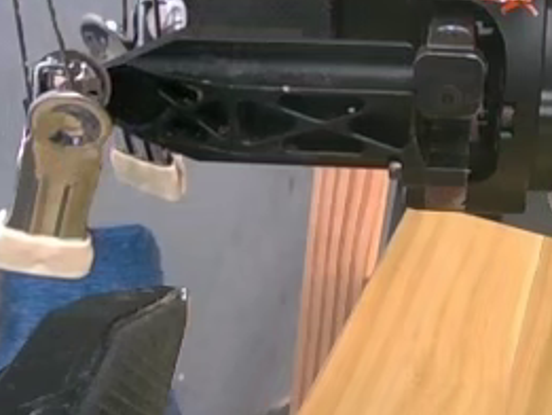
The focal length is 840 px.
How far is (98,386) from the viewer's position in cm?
7.5

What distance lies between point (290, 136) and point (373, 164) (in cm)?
1.6

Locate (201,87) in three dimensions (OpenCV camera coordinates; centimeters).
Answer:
(-1.3, -2.1, 15.6)

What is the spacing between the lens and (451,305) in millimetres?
514

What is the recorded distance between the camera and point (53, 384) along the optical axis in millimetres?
74

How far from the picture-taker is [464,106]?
14.2cm

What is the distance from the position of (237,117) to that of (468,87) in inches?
1.71

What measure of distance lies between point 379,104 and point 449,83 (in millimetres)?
15

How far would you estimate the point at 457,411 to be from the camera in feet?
1.42

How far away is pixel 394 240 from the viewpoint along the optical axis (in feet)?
1.93

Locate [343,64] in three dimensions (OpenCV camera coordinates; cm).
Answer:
(1.3, -2.5, 15.3)

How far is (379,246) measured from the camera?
556 mm

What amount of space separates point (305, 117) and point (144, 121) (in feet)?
0.10

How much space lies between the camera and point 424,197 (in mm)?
160

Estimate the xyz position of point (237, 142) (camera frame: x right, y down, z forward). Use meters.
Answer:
(-0.007, -0.012, 0.162)

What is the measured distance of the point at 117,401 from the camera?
80mm
